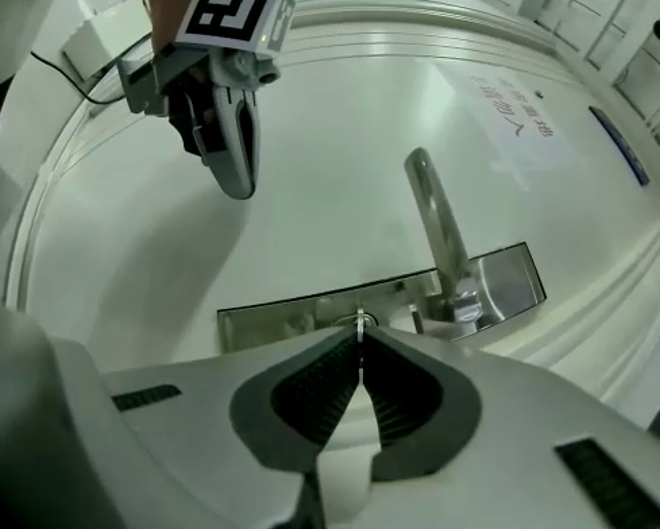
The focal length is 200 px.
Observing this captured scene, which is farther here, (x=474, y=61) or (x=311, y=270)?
(x=474, y=61)

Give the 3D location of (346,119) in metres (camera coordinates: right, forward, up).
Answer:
(0.017, 0.239, 0.201)

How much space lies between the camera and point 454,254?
0.378ft

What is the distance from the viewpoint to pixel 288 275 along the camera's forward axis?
0.198m

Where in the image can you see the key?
[361,325]

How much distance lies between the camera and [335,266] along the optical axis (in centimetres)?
19.5

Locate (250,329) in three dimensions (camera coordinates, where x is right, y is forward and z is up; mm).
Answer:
(-72, 183, -60)

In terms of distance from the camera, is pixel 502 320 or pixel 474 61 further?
pixel 474 61

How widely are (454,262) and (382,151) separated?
174 mm

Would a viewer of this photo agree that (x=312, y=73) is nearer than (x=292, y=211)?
No

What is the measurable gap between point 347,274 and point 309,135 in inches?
7.50

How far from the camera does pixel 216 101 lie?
10.9 centimetres

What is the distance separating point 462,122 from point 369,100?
149mm

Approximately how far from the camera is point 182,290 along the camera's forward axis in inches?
8.17

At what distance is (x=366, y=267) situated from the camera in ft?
0.624

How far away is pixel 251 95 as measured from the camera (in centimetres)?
15.4

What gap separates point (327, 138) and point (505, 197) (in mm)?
242

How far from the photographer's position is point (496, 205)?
18.4 centimetres
